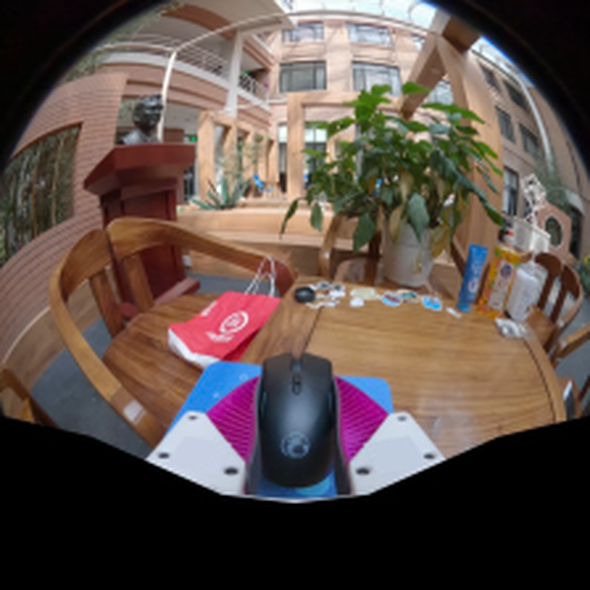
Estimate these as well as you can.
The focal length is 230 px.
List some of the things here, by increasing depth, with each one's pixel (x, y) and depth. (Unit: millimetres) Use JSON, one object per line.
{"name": "blue mouse pad", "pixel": [222, 377], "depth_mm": 291}
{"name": "blue cylindrical can", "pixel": [478, 254], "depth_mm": 382}
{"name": "wooden chair", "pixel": [138, 375], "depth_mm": 467}
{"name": "colorful sticker", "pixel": [430, 301], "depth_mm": 480}
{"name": "colorful sticker", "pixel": [393, 298], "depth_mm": 488}
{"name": "colorful sticker", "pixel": [406, 296], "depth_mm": 500}
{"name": "colorful sticker", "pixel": [367, 293], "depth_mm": 510}
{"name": "red paper bag", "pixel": [230, 322], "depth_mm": 621}
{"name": "green potted plant", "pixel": [404, 177], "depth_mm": 708}
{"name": "wooden chair", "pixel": [330, 256], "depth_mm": 835}
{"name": "red wooden pedestal", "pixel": [133, 180], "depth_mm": 917}

